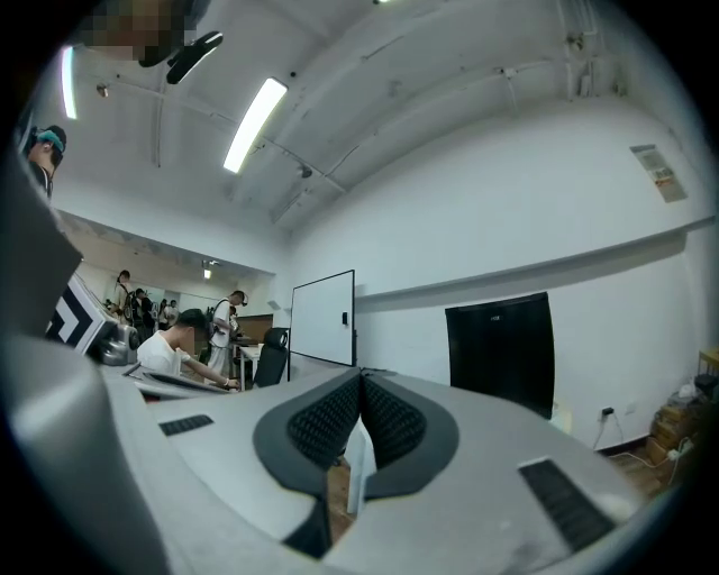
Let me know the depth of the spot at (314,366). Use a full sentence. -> The spot at (314,366) is at a depth of 2.2 meters.
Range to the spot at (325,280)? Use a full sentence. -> From the lens, the spot at (325,280) is about 1.9 meters away.
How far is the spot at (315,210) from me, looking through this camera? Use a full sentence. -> The spot at (315,210) has a depth from the camera of 2.7 meters.
